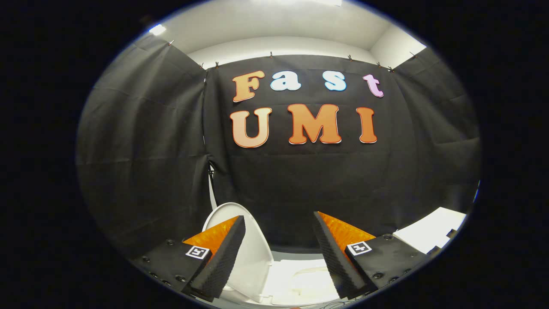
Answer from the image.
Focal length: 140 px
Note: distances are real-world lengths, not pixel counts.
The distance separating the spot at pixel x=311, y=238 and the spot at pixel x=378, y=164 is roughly 94.8 centimeters.
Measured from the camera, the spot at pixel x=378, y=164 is 91.2 centimeters away.
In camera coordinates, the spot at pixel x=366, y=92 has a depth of 92.7 centimeters.
